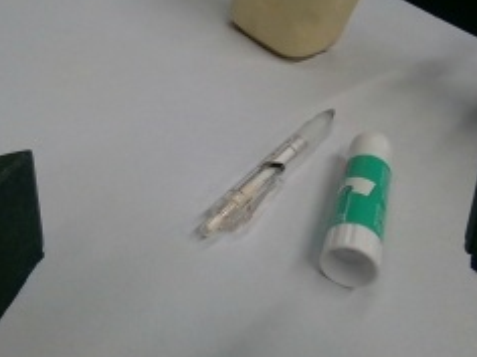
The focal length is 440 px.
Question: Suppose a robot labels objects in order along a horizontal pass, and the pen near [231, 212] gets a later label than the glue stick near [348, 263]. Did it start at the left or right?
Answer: Right.

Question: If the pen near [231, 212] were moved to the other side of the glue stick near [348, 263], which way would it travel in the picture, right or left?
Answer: Right.

